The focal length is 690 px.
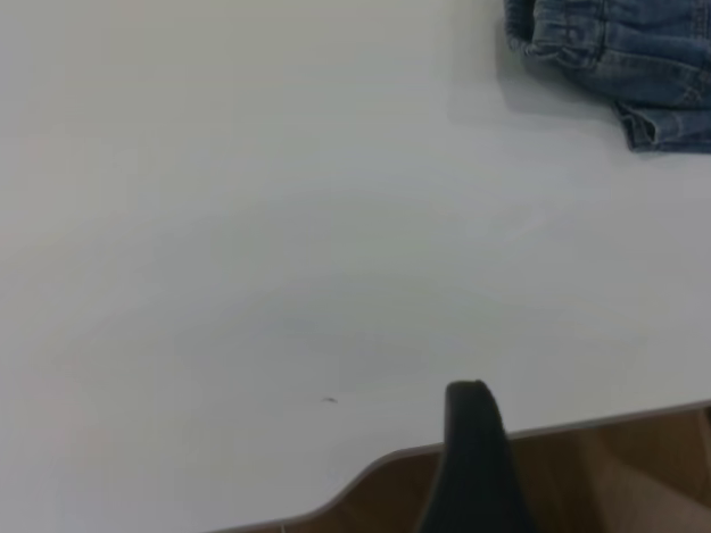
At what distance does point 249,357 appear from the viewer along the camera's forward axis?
40.1 centimetres

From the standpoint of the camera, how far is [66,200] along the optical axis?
1.542 feet

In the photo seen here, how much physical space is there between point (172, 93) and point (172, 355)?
0.21m

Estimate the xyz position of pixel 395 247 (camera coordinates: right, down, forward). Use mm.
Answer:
(25, -12, 439)

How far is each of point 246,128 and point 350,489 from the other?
0.876 feet

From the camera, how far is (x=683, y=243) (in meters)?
0.43

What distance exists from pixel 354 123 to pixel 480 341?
189 millimetres

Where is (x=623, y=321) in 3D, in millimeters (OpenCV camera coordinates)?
(155, 32, 402)

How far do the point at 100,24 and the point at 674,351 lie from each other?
1.556 feet

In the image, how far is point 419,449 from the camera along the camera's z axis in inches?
14.35

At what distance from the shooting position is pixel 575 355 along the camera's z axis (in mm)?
390

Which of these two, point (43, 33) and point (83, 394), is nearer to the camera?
point (83, 394)

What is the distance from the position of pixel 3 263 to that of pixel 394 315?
0.815 feet

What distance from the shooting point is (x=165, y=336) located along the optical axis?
412 mm

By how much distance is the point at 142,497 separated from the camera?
36.1cm

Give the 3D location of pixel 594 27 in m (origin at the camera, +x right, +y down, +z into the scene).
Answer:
(0.157, -0.157, 0.461)

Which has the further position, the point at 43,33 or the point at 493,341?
the point at 43,33

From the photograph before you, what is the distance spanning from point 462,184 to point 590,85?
4.61 inches

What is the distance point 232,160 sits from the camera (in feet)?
1.58

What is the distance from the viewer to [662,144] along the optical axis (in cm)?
48.0
